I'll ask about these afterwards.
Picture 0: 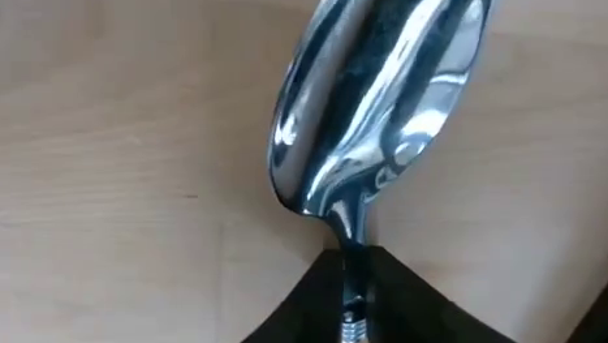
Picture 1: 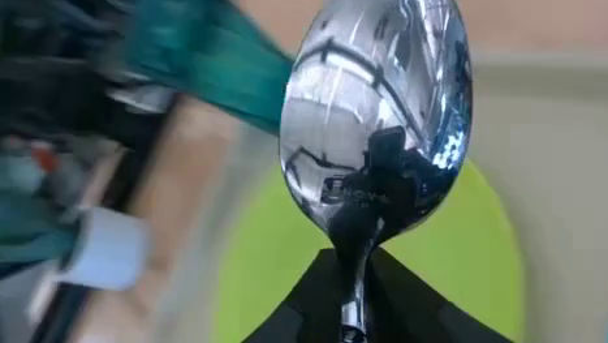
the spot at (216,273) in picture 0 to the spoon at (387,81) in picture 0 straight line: 54 millimetres
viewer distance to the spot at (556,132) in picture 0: 88 millimetres
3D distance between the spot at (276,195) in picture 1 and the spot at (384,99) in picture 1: 278 millimetres
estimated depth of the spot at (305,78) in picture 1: 95 millimetres
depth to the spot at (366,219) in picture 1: 89 millimetres
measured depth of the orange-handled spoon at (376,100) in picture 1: 87 millimetres
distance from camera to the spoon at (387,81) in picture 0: 77 millimetres
